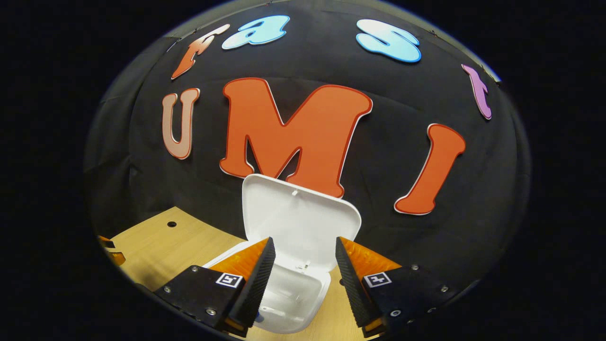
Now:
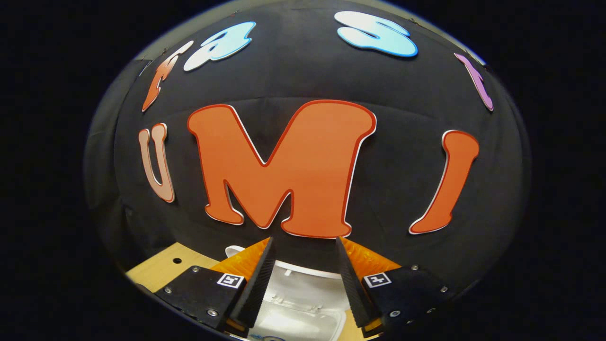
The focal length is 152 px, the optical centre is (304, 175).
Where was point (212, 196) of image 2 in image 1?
[230, 150]
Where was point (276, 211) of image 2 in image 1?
[284, 165]
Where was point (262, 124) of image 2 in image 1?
[287, 96]
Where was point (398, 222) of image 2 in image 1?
[384, 195]
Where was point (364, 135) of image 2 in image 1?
[362, 113]
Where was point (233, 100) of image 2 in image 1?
[265, 76]
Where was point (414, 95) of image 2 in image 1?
[409, 92]
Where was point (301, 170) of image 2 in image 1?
[311, 134]
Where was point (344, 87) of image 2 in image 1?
[353, 78]
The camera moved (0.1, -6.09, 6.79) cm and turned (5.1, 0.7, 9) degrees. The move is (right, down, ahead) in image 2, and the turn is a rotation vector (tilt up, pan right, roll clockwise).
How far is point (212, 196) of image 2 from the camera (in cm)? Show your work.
In image 1: (230, 150)
Lens distortion: too large to triangulate
Depth by eye ≈ 29.1 cm
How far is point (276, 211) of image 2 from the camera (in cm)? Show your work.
In image 1: (284, 165)
Lens distortion: too large to triangulate
Depth by eye ≈ 27.8 cm
